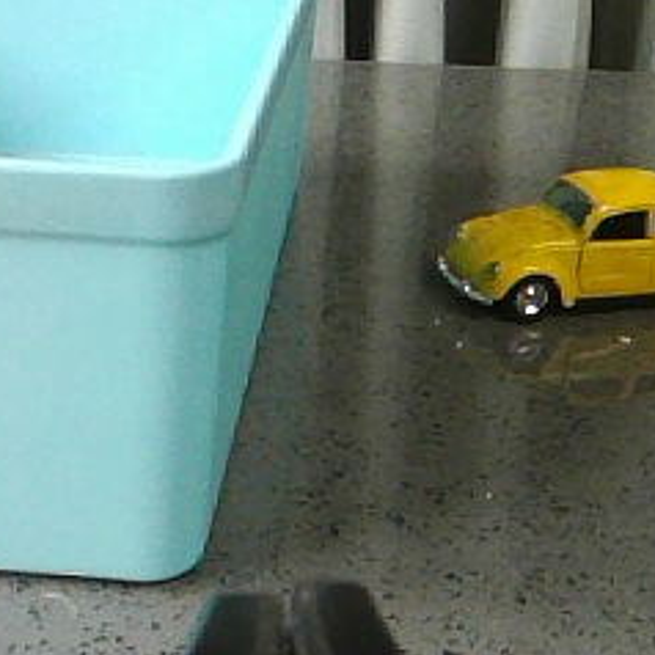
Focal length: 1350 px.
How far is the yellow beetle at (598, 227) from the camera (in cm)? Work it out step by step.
Physical size: about 4.3 cm
Edge pixels: (594, 172), (604, 295)
Size in the image = sqrt((604 - 594)^2 + (295 - 172)^2) = 123 px
Depth = focal length * physical size / size in the image = 1350 * 4.3 / 123 = 47.2 cm
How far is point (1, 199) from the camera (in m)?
0.26
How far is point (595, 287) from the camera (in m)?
0.45
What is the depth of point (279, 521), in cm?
33.8
